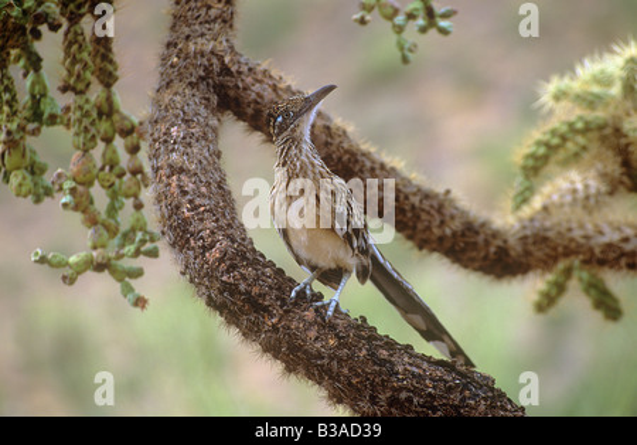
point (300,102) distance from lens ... 1.24 metres
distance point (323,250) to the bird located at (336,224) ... 0.04 metres
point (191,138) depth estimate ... 1.25 metres
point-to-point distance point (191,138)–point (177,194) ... 0.08 metres
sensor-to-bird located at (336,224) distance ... 1.28 metres
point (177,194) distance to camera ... 1.21 metres
